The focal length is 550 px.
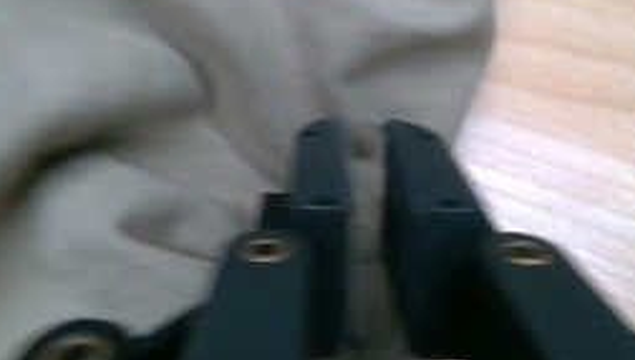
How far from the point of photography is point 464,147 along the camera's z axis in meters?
0.132

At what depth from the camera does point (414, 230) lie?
0.077m

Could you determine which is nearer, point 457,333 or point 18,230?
point 457,333

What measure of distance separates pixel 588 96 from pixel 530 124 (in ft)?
0.063

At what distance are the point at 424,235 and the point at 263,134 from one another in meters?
0.055

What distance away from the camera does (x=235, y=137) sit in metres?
0.122

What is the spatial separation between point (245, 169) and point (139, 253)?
2.8 cm

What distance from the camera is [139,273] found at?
0.106 meters

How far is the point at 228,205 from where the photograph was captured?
0.115 meters

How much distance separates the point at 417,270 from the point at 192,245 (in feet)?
0.169

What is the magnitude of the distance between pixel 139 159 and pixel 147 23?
0.110 feet

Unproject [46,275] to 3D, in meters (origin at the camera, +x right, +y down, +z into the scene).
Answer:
(-0.052, 0.018, 0.106)

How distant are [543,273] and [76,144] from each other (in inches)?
3.87

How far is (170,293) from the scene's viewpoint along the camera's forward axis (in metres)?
0.105

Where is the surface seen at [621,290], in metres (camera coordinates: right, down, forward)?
(0.071, 0.026, 0.128)

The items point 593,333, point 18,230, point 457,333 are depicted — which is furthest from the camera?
point 18,230

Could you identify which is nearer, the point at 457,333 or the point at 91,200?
the point at 457,333

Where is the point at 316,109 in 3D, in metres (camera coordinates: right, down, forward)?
(0.000, -0.016, 0.121)

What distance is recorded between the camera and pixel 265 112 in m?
0.121

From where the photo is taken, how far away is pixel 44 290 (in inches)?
4.15

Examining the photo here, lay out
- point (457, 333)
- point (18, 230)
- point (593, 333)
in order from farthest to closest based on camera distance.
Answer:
point (18, 230)
point (457, 333)
point (593, 333)

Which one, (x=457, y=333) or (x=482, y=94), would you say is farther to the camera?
(x=482, y=94)

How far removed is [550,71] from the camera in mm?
146
